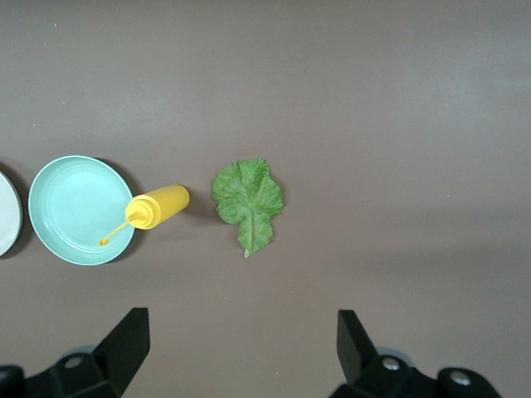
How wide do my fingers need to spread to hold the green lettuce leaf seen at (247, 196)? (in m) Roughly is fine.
0.11
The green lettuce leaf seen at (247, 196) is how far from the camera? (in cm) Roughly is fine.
54
